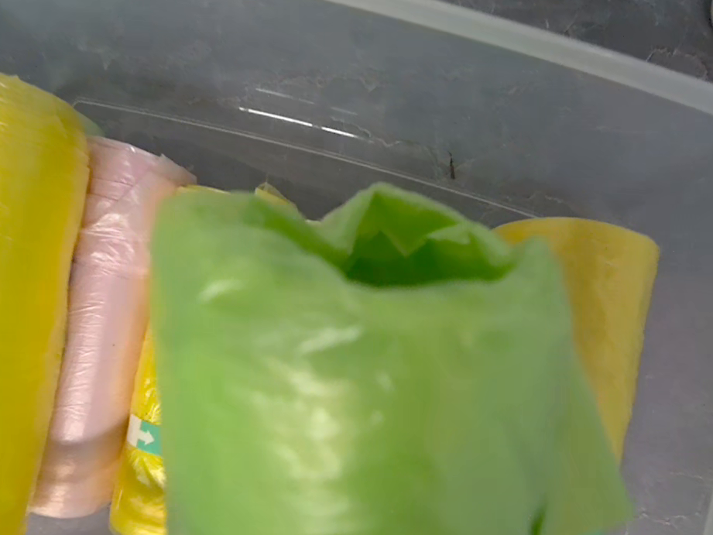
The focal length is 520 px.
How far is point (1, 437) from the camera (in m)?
0.166
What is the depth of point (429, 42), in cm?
17.6
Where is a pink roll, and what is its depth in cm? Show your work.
Position in the image: (134, 176)
Edge pixels: (83, 515), (143, 151)
Apparent size = √((143 − 83)² + (515 − 151)²) = 369 px
Physical size ≈ 13.3 cm
Distance from the camera = focal length × physical size ÷ apparent size = 520 × 13.3 ÷ 369 = 18.7 cm
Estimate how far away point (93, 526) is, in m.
0.245
